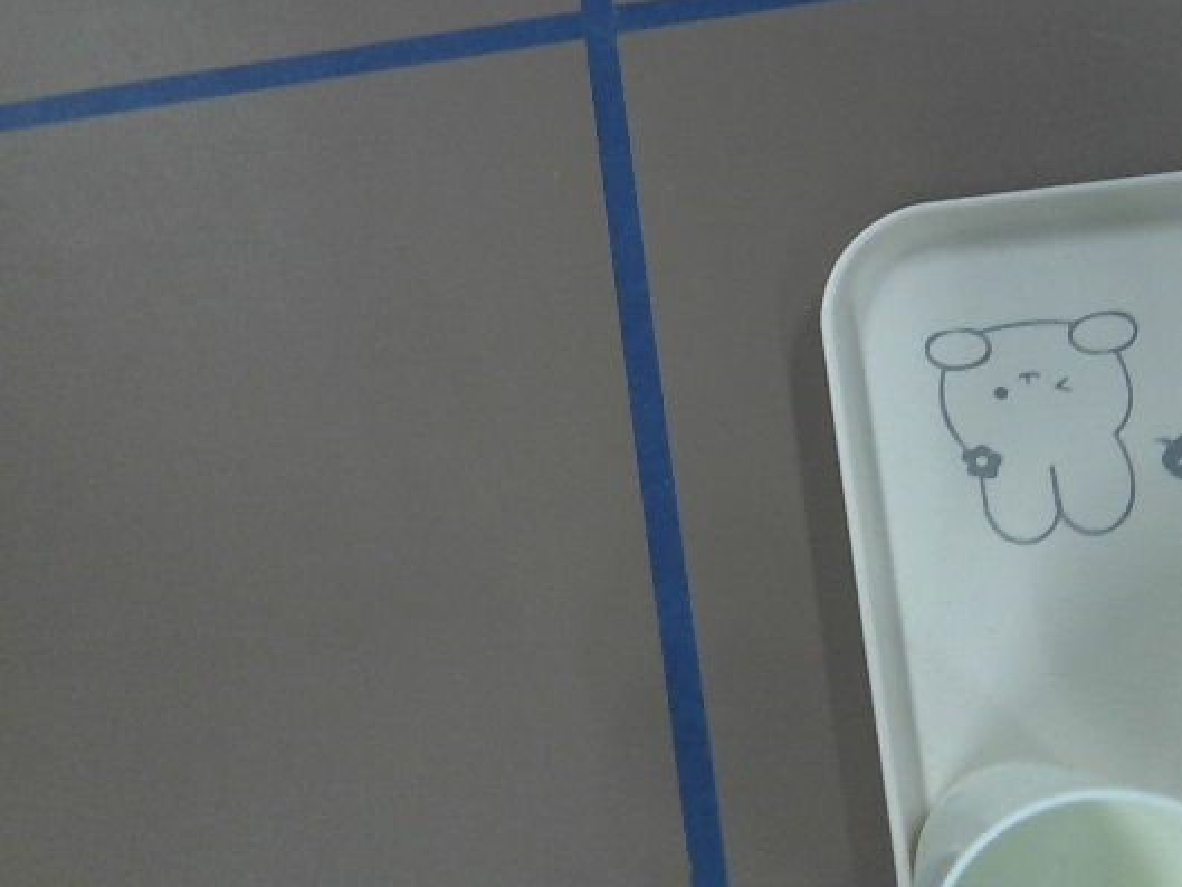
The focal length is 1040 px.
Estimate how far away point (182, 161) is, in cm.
32.9
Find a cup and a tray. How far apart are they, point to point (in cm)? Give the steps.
Cup: pixel (1140, 841), depth ≈ 27.2 cm
Tray: pixel (1133, 401), depth ≈ 29.3 cm
Gap across the image ≈ 11.5 cm
Depth gap = 29.3 − 27.2 = 2.1 cm
Straight-line distance = √(gap across the image² + depth gap²) = √(11.5² + 2.1²) = 11.7 cm
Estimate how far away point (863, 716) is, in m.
0.284
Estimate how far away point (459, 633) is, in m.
0.296
